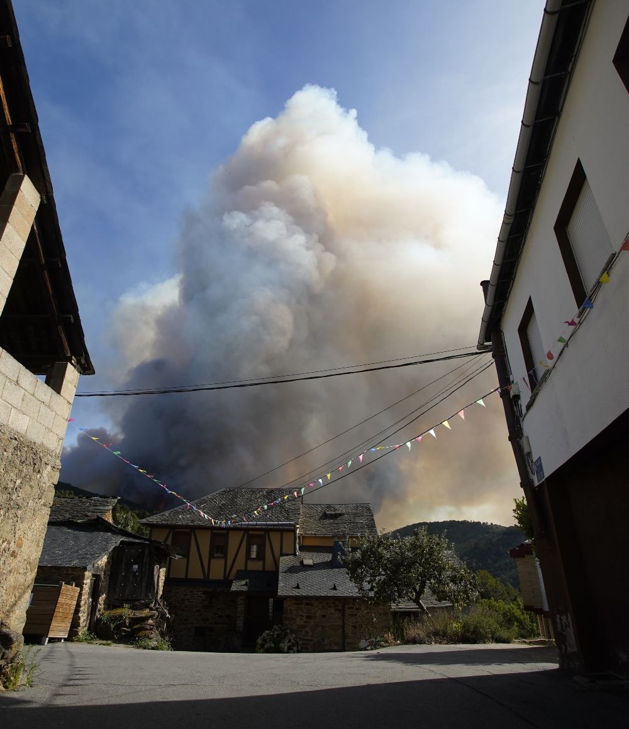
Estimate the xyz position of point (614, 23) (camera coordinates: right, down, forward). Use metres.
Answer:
(2.53, -2.88, 4.02)

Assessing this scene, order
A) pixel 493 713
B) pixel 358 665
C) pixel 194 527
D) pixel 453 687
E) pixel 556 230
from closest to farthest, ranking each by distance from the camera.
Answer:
1. pixel 493 713
2. pixel 453 687
3. pixel 556 230
4. pixel 358 665
5. pixel 194 527

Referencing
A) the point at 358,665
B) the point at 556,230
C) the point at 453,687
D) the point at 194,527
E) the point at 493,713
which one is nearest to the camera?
the point at 493,713

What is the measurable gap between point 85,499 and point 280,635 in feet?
33.0

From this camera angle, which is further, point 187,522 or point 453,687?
point 187,522

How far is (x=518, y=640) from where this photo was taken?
573 inches

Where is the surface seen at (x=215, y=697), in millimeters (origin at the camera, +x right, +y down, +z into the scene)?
(-897, 3022, 4316)

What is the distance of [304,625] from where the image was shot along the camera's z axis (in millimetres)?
18562

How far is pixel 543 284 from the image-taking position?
6.33 m

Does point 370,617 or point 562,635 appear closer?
point 562,635

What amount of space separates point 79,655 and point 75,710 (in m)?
6.13

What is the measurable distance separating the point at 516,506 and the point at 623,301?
8.27 m

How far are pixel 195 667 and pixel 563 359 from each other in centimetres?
655

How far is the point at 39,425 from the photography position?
540 cm

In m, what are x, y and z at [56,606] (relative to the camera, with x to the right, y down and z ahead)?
(-6.53, 6.11, 12.05)

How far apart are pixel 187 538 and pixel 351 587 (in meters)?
9.70

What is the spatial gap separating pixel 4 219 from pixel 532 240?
6518 millimetres

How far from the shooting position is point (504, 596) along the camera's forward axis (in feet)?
176

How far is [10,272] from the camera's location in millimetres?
4992

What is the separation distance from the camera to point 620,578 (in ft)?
17.4

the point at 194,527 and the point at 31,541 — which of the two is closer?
the point at 31,541

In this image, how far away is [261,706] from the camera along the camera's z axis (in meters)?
3.96

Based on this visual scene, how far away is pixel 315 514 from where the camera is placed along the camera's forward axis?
29.8 metres
